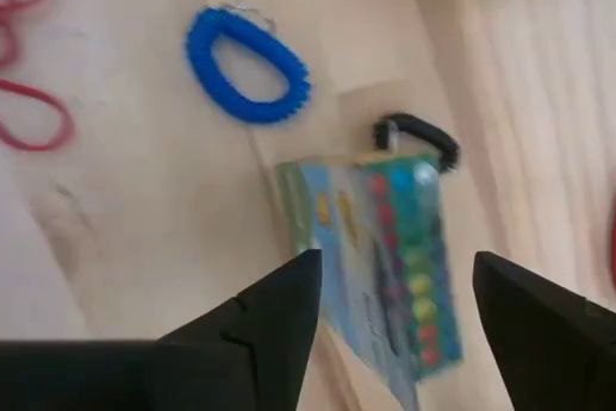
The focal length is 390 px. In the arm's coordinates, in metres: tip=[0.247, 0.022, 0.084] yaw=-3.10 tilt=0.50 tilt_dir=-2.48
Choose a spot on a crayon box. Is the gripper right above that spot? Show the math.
Crayon box: at (378, 262)
Where the gripper would land: (404, 266)
Error right in the picture ≈ -0.008 m
Error up in the picture ≈ 0.001 m
Picture right, in the arm's axes = (cos(yaw), sin(yaw)) = (cos(-3.10), sin(-3.10)) = (-0.999, -0.042)
Picture up, in the arm's axes = (-sin(yaw), cos(yaw)) = (0.042, -0.999)
Move = error right * picture right + error up * picture up = -0.008 * (-0.999, -0.042) + 0.001 * (0.042, -0.999) = (0.008, -0.001) m
New position = tip + move = (0.247, 0.022) + (0.008, -0.001) = (0.255, 0.021) m
Distance to move = sqrt(0.008^2 + (-0.001)^2) = 0.008 m
Lined up (within 0.02 m)? 0.008 < 0.02, so yes
